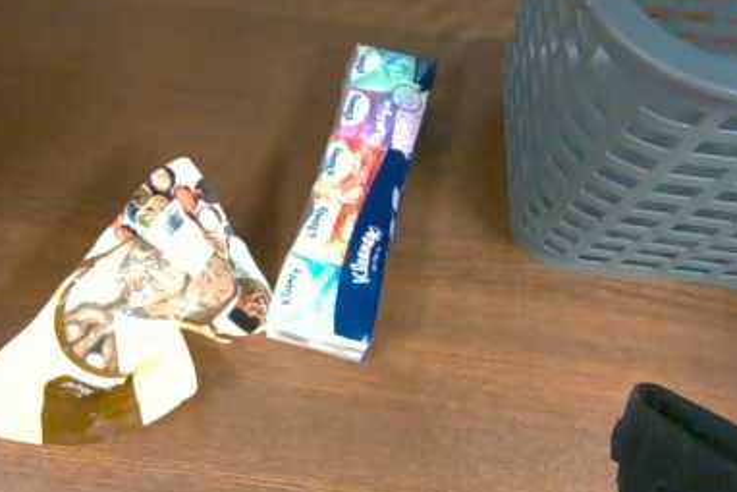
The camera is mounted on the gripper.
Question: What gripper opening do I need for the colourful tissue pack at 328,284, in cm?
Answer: Probably around 6.4 centimetres.

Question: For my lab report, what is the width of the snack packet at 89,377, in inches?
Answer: Probably around 4.6 inches.

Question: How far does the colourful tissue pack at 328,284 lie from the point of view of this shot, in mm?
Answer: Close to 440 millimetres.

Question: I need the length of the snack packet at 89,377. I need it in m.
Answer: Approximately 0.193 metres.

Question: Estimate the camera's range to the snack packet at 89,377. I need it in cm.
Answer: Close to 42.3 centimetres.

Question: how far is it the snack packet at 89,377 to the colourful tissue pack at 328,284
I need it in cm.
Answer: They're about 17.4 centimetres apart.

